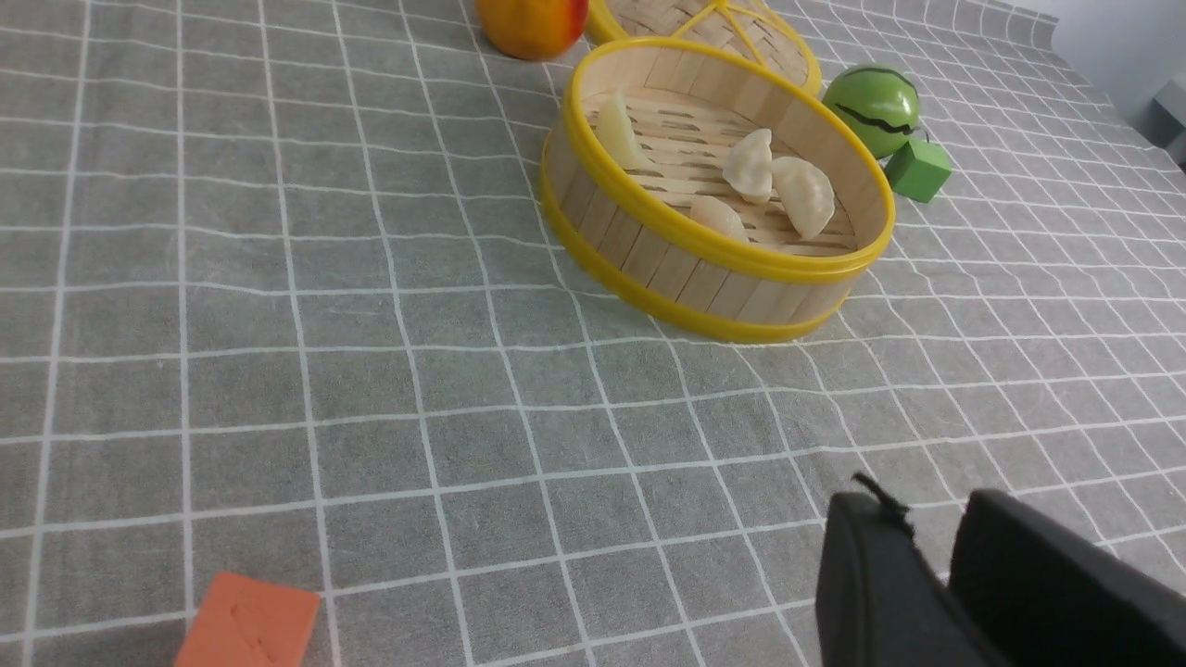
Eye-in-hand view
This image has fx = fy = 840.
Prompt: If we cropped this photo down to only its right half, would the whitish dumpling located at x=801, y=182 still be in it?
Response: yes

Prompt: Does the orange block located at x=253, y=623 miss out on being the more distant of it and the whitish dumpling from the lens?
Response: yes

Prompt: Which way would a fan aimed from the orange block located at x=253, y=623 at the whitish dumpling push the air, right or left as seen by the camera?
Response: right

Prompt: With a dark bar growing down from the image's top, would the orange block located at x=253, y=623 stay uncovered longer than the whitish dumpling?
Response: yes

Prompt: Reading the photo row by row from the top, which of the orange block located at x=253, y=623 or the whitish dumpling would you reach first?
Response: the whitish dumpling

